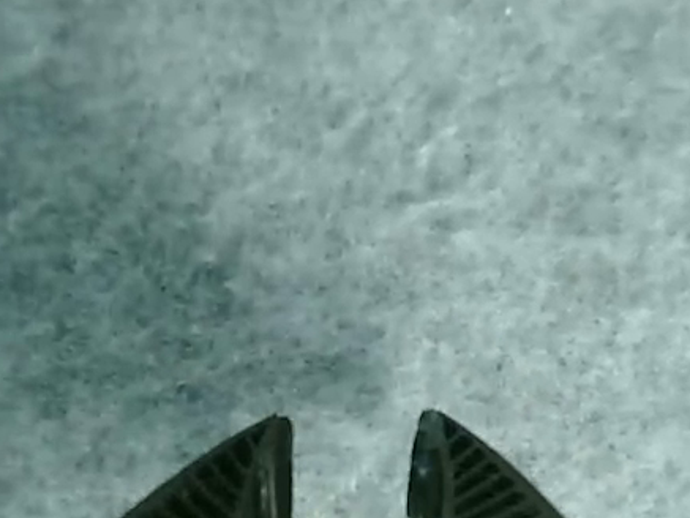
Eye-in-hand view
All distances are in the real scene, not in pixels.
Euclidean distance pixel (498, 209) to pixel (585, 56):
3.0 cm.
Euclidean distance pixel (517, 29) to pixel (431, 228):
3.8 cm.
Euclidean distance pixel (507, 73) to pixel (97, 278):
8.3 cm.
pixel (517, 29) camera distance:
12.9 cm.
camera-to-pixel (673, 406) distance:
13.5 cm.
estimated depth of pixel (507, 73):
12.9 cm.
